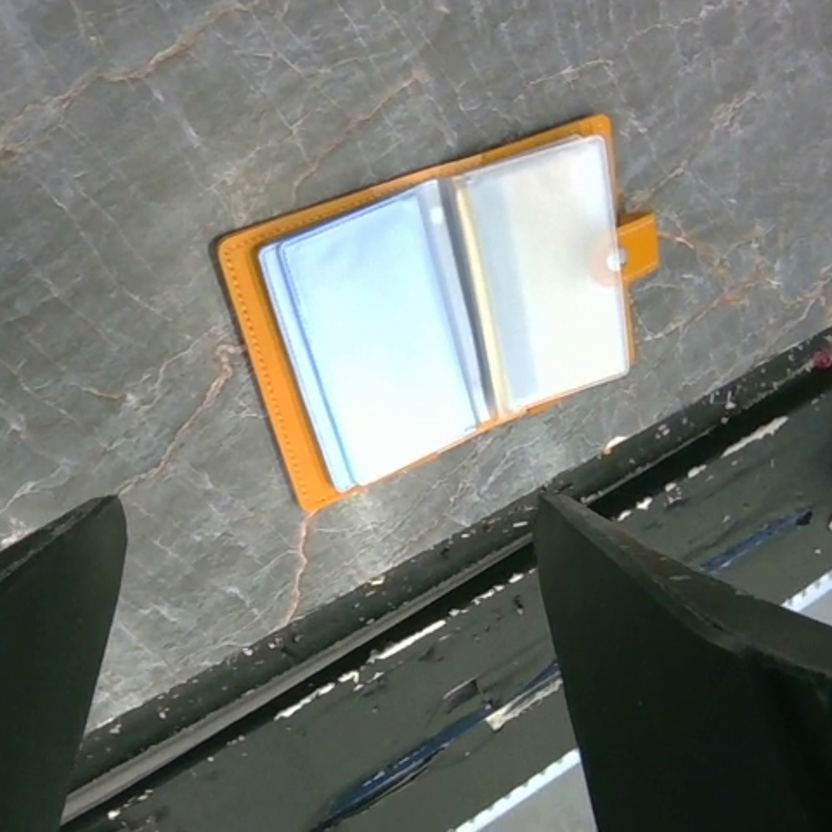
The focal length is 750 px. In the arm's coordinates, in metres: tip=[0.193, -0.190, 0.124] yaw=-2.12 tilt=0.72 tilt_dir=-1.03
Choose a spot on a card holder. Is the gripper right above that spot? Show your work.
Card holder: at (274, 356)
Going straight down, the gripper lands at: (200, 392)
Offset right in the image: about 0.025 m
Offset up in the image: about 0.012 m
Image right, in the arm's axes = (cos(yaw), sin(yaw)) = (cos(-2.12), sin(-2.12)) = (-0.522, -0.853)
Image up, in the arm's axes = (-sin(yaw), cos(yaw)) = (0.853, -0.522)
Move = offset right * image right + offset up * image up = 0.025 * (-0.522, -0.853) + 0.012 * (0.853, -0.522) = (-0.003, -0.028) m
Goal = tip + move = (0.193, -0.190) + (-0.003, -0.028) = (0.190, -0.218) m
Length of the move = sqrt((-0.003)^2 + (-0.028)^2) = 0.028 m
Lined up (within 0.02 m)? 0.028 >= 0.02, so no
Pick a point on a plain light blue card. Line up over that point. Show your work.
Plain light blue card: at (378, 340)
Going straight down, the gripper lands at: (200, 392)
Offset right in the image: about 0.061 m
Offset up in the image: about 0.016 m
Image right, in the arm's axes = (cos(yaw), sin(yaw)) = (cos(-2.12), sin(-2.12)) = (-0.522, -0.853)
Image up, in the arm's axes = (-sin(yaw), cos(yaw)) = (0.853, -0.522)
Move = offset right * image right + offset up * image up = 0.061 * (-0.522, -0.853) + 0.016 * (0.853, -0.522) = (-0.018, -0.060) m
Goal = tip + move = (0.193, -0.190) + (-0.018, -0.060) = (0.175, -0.250) m
Length of the move = sqrt((-0.018)^2 + (-0.060)^2) = 0.063 m
Lined up already (within 0.02 m)? 0.063 >= 0.02, so no
